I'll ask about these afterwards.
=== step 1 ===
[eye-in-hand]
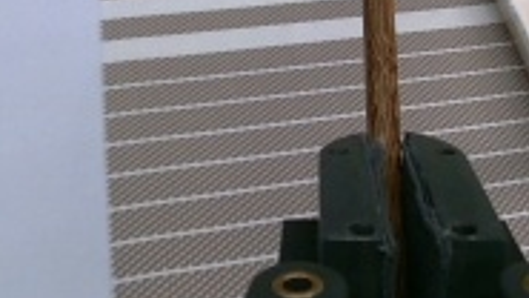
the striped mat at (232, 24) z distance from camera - 0.26 m
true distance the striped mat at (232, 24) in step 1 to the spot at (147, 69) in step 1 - 0.04 m
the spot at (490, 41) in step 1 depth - 0.26 m
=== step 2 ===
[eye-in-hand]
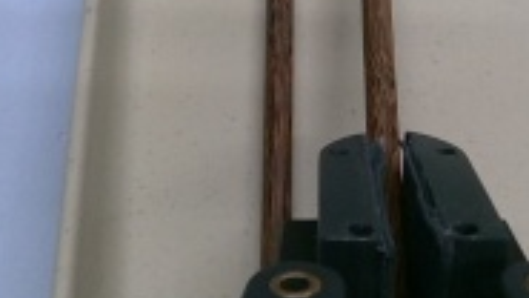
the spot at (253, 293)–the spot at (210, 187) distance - 0.06 m
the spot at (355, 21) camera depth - 0.15 m
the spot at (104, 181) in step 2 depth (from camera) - 0.12 m
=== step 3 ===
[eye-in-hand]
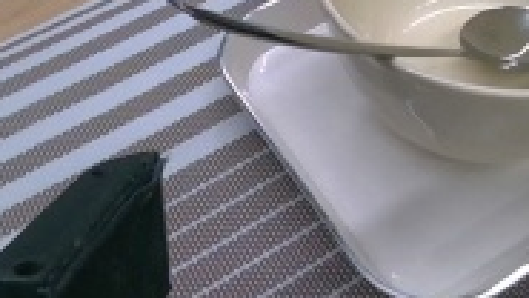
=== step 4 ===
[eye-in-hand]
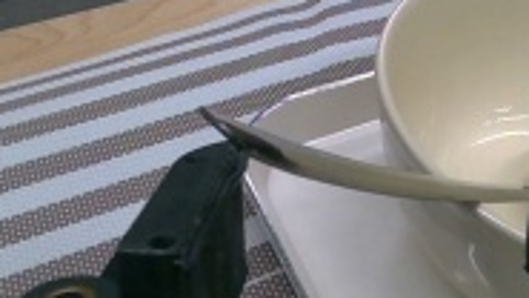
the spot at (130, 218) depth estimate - 0.21 m
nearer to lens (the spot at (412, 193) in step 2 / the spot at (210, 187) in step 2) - The spot at (412, 193) in step 2
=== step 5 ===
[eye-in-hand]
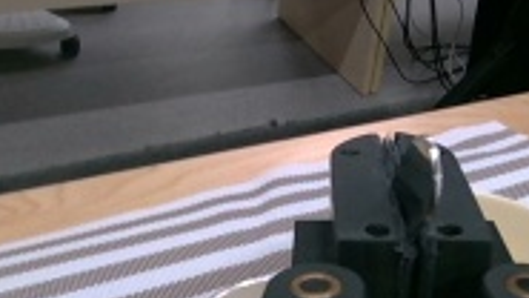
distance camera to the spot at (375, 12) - 1.59 m
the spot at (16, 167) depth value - 1.37 m
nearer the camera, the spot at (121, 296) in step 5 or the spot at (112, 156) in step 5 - The spot at (121, 296) in step 5
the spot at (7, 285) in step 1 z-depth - 0.20 m
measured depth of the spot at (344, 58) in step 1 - 0.25 m
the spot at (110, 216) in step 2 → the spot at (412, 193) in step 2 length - 0.06 m
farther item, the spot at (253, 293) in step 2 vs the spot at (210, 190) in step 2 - The spot at (210, 190) in step 2
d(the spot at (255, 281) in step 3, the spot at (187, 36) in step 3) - 0.13 m
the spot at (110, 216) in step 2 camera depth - 0.12 m
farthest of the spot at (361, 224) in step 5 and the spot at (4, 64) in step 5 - The spot at (4, 64) in step 5
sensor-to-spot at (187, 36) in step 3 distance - 0.29 m
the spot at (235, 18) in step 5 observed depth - 2.12 m
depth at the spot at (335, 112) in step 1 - 0.24 m
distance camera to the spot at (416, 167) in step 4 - 0.14 m
